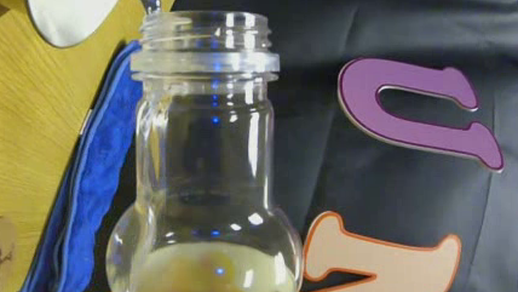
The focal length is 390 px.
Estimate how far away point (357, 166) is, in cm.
62.8
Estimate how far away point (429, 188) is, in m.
0.632
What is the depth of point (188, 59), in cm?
8.9
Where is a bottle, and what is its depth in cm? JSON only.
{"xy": [205, 263], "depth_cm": 9.1}
